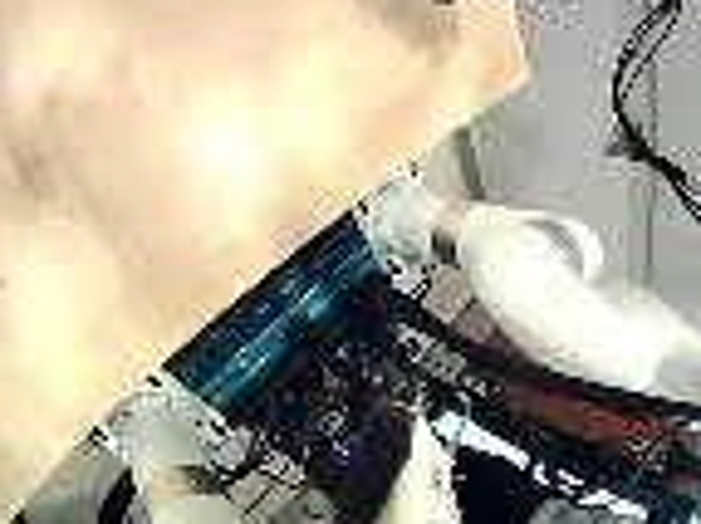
Q: Please report the distance between the lens and the point at (340,31). Report lengths in cm. Tell me briefly.
A: Estimated at 39.8 cm.
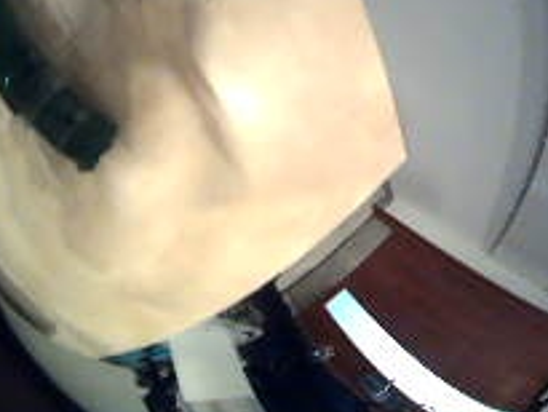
Q: Please report the distance between the lens and the point at (156,250). Report lengths in cm. Tell me briefly.
A: Estimated at 14.4 cm.
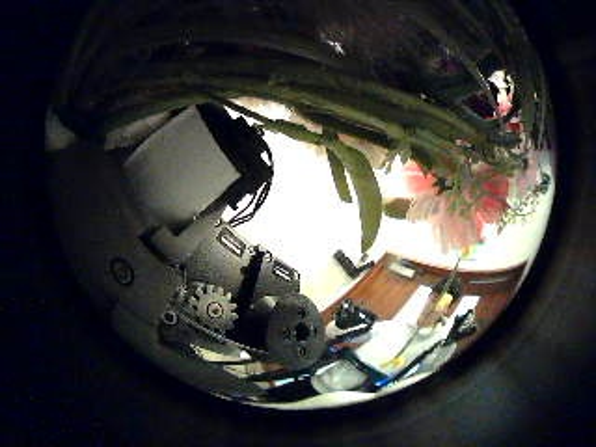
Q: Please report the distance between the lens and the point at (328,267). Report lengths in cm. Tell me briefly.
A: Estimated at 111.9 cm.
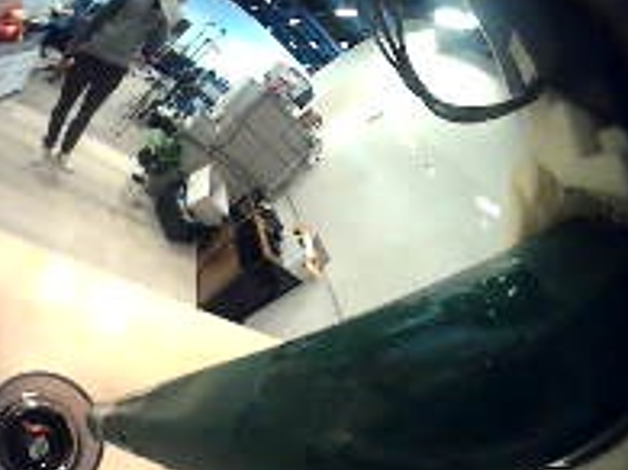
Q: Please report the distance between the lens and the point at (111,149). Report lengths in cm. Tell me briefly.
A: Estimated at 187.6 cm.
